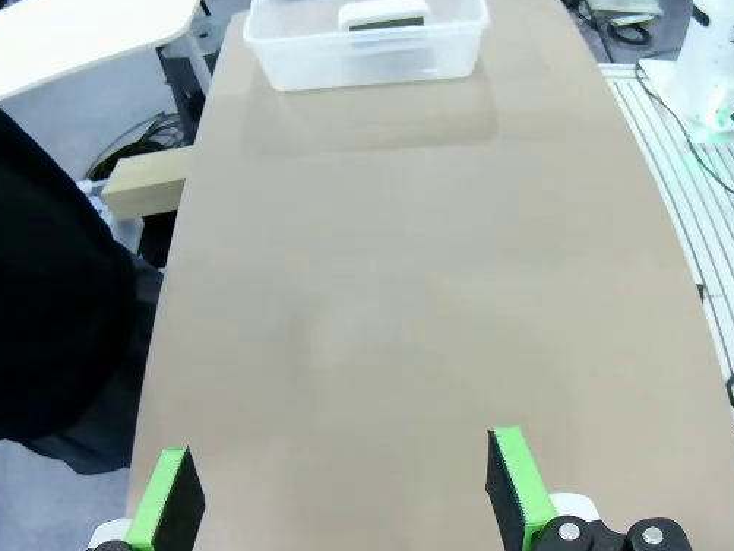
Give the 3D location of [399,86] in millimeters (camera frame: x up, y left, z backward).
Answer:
(266, -48, -717)

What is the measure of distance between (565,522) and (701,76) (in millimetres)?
945

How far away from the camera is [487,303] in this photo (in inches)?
20.64

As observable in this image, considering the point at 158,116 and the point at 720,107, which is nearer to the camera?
the point at 720,107

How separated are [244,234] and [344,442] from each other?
0.27m

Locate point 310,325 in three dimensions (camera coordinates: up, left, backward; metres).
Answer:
(-0.050, 0.056, -0.529)

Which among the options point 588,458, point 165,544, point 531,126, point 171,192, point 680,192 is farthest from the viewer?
point 171,192

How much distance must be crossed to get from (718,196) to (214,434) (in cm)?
82.4

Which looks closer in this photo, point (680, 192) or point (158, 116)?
point (680, 192)

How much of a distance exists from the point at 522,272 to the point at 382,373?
182 millimetres

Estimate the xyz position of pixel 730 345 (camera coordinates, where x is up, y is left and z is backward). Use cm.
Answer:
(-8.8, -49.7, -60.2)

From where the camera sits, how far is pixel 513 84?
70.4 cm

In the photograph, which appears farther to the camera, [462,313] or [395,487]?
[462,313]

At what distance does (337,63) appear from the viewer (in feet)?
2.23

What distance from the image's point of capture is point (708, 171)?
2.401ft

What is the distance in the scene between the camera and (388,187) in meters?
0.62

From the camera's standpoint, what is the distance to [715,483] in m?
0.40

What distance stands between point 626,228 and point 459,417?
29.6cm

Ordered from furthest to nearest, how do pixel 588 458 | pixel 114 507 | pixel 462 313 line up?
pixel 114 507
pixel 462 313
pixel 588 458

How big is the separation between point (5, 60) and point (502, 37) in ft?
3.65

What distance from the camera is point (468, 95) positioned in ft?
2.29

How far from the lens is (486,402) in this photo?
0.47m

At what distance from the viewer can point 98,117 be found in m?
2.18
